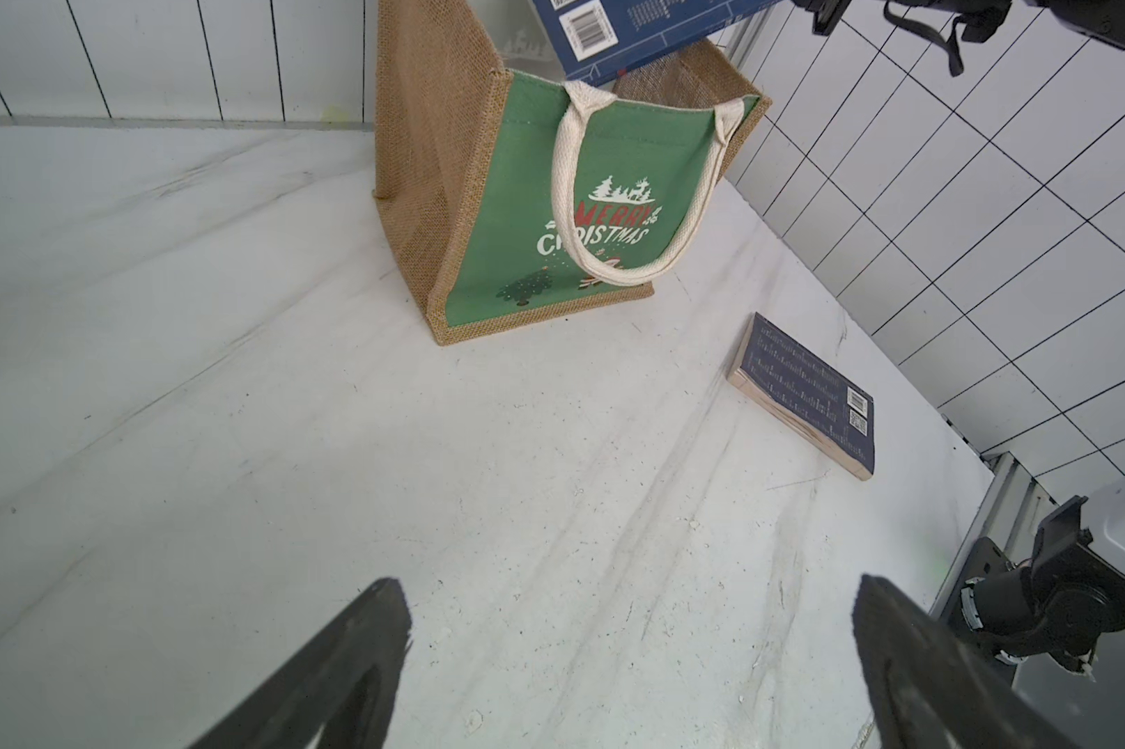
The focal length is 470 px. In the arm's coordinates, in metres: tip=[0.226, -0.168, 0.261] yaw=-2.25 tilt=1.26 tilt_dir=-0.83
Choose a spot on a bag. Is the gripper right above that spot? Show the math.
Bag: at (511, 155)
Spot straight below the gripper: (443, 729)
Error right in the image ~ -0.047 m (as if seen from straight overhead; perspective puts the point's pixel right of the landing spot)
Error up in the image ~ 0.241 m
Image right, in the arm's axes = (cos(yaw), sin(yaw)) = (cos(-2.25), sin(-2.25)) = (-0.628, -0.778)
Image up, in the arm's axes = (-sin(yaw), cos(yaw)) = (0.778, -0.628)
Move = error right * image right + error up * image up = -0.047 * (-0.628, -0.778) + 0.241 * (0.778, -0.628) = (0.217, -0.115) m
New position = tip + move = (0.226, -0.168) + (0.217, -0.115) = (0.443, -0.283) m
Distance to move = sqrt(0.217**2 + (-0.115)**2) = 0.246 m
Lined up (within 0.02 m)? 0.246 >= 0.02, so no
